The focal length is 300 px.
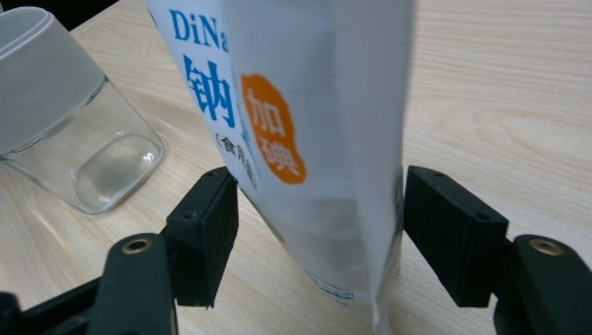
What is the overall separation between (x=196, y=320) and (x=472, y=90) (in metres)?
0.208

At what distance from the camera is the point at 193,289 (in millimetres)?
71

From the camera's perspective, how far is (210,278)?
7.1 cm

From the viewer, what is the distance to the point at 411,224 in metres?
0.095

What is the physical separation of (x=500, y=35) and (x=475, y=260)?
8.53 inches

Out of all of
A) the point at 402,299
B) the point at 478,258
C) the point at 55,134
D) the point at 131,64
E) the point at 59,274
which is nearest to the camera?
the point at 478,258

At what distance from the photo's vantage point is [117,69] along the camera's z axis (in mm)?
343

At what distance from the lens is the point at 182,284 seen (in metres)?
0.070

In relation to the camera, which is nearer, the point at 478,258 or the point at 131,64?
the point at 478,258

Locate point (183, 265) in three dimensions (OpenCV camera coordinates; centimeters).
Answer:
(-2.5, 2.3, 6.9)

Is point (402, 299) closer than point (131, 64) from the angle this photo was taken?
Yes

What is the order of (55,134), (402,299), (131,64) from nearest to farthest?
1. (402,299)
2. (55,134)
3. (131,64)

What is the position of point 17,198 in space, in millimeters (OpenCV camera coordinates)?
(-220, 25, 239)

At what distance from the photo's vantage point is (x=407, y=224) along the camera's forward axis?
98mm

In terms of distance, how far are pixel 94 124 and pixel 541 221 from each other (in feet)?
0.775

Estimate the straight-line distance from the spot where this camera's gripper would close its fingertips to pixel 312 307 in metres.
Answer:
0.062

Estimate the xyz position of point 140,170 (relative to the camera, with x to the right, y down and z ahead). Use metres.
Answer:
(-0.106, 0.003, 0.207)

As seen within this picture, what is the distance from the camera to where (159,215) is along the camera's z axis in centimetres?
19.1

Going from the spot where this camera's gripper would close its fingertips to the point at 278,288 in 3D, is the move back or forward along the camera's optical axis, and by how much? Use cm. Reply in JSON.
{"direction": "forward", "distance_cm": 3.3}

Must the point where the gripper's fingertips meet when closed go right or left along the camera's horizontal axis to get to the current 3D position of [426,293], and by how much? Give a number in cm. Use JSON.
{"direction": "right", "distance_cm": 4.7}

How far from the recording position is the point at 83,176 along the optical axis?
182mm

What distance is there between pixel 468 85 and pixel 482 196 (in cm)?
8.4

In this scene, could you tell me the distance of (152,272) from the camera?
0.055 m

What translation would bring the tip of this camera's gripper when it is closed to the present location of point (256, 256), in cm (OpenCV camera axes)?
(-2.9, 4.0, 4.6)

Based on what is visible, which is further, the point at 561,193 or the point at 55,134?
the point at 55,134

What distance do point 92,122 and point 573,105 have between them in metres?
0.272

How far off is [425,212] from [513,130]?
120 millimetres
